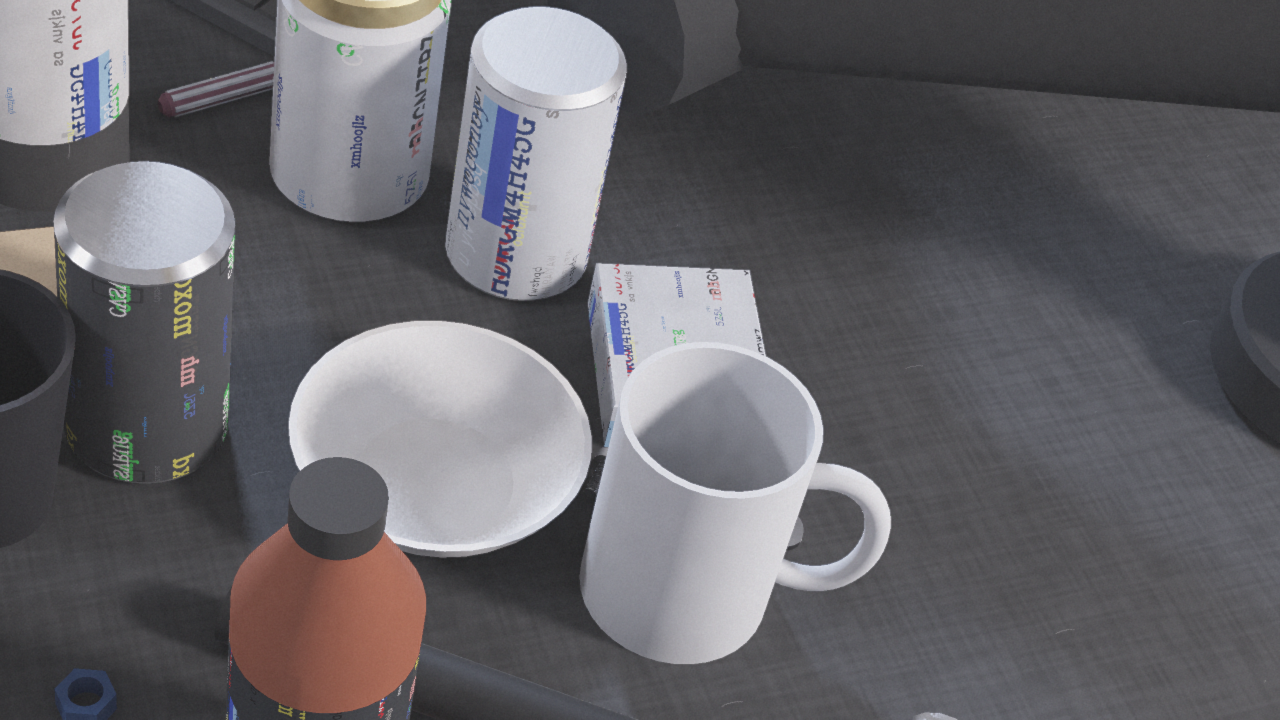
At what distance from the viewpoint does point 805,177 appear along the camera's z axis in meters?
1.053

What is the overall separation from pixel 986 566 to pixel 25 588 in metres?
0.393

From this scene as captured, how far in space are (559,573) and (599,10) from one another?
257 millimetres

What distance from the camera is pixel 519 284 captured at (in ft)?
3.114

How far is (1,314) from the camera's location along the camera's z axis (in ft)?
2.655

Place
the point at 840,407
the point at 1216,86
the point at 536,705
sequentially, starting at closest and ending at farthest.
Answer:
the point at 536,705
the point at 1216,86
the point at 840,407

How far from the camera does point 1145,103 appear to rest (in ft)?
3.742

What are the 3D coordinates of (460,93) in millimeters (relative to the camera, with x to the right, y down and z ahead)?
(-89, -132, 1054)

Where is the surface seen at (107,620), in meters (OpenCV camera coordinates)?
(-0.203, 0.100, 0.810)

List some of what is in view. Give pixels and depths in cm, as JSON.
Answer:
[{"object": "nut", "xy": [83, 685], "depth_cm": 78.4}, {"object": "bowl", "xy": [448, 432], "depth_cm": 89.7}]

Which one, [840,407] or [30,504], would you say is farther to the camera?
[840,407]

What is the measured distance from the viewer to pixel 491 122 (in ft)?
2.921

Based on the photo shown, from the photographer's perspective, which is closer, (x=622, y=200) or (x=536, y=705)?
(x=536, y=705)

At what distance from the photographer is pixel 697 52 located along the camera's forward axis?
919 millimetres

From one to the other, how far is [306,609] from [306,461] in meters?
0.193

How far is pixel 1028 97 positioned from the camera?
1.127 m

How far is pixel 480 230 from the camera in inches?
36.75

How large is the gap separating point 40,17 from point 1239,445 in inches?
22.13
